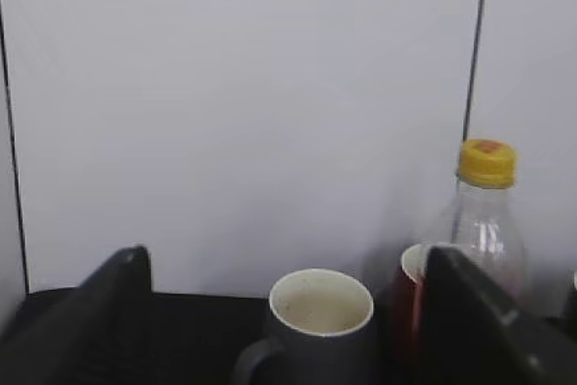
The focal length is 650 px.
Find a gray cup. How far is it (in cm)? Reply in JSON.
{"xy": [318, 359], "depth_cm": 43.3}
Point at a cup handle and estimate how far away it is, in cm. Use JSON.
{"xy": [260, 352], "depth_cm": 44.6}
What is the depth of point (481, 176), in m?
0.368
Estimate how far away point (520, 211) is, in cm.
58.1
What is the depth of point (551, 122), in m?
0.556
